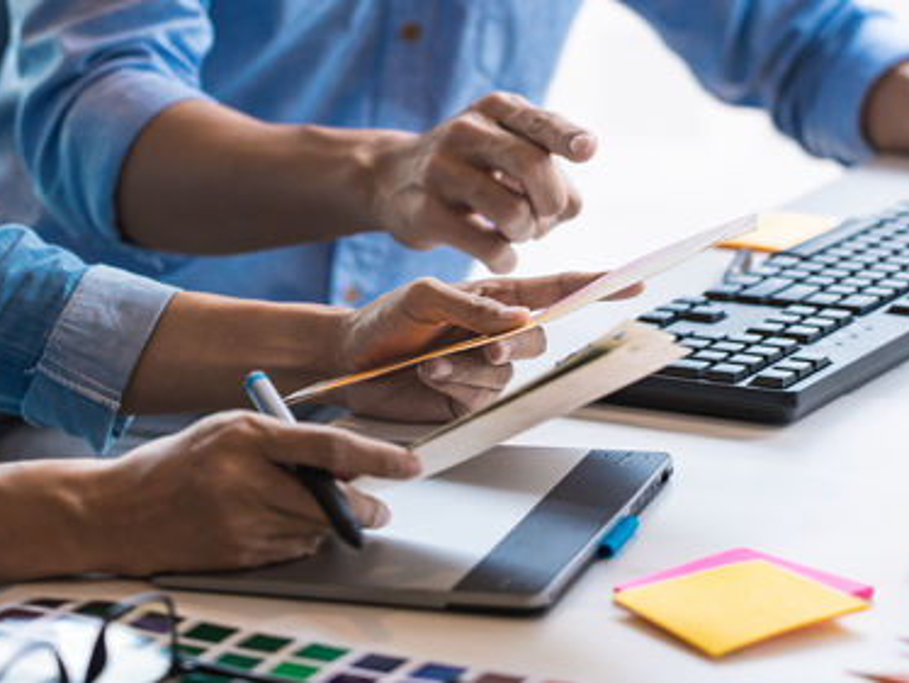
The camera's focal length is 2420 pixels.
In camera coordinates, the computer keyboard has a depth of 132.1 cm.
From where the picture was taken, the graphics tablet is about 106.2 cm away.
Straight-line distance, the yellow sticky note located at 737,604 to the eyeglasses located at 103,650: 26.2 cm.
